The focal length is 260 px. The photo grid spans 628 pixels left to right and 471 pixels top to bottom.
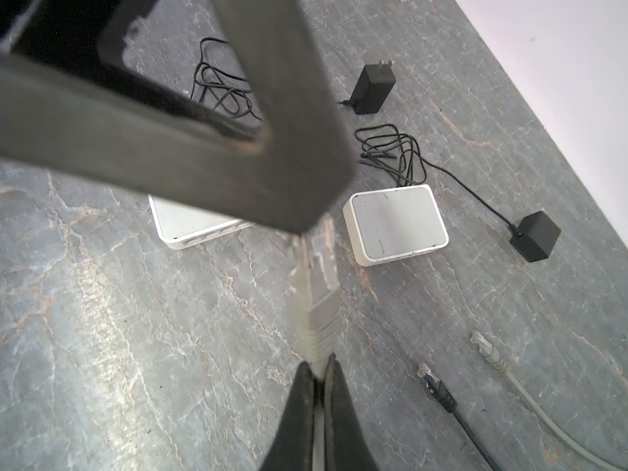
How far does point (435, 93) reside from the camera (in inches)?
15.12

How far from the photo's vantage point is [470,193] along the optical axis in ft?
1.121

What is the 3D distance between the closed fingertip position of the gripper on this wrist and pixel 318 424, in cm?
1.8

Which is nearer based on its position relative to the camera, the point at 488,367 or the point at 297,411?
the point at 297,411

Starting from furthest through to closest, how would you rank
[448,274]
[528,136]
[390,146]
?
[528,136]
[390,146]
[448,274]

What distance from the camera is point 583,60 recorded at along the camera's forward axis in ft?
1.233

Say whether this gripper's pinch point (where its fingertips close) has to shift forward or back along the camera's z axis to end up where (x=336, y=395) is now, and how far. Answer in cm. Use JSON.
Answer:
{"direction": "back", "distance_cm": 2.0}

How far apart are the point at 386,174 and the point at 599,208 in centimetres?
35.6

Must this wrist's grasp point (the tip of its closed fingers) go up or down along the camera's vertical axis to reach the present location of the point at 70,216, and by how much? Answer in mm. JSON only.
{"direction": "up", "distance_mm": 63}

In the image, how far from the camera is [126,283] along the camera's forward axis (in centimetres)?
22.2

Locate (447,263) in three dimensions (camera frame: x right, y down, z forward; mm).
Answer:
(153, 30, 302)

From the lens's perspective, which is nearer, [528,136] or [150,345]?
[150,345]

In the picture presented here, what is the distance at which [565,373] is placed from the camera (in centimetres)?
29.6

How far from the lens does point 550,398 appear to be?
28.3 centimetres

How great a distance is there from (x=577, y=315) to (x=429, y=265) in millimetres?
205

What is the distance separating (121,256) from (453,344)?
32.4 centimetres

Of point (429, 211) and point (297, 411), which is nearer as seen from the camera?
point (297, 411)

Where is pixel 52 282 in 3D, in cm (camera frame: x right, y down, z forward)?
(-20.5, 3.4, 21.1)

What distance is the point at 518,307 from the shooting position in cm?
30.7

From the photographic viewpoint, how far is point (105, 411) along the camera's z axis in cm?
19.6

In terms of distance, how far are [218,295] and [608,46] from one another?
0.585 meters

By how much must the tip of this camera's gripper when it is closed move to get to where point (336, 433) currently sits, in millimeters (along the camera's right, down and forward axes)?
(6, -3, -32)

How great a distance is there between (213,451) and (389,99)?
40.4cm

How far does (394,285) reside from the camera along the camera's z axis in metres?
0.279

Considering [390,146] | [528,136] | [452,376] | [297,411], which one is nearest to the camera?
[297,411]

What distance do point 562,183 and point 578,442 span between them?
0.314 metres

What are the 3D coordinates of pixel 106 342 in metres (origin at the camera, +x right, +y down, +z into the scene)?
(-0.160, 0.077, 0.208)
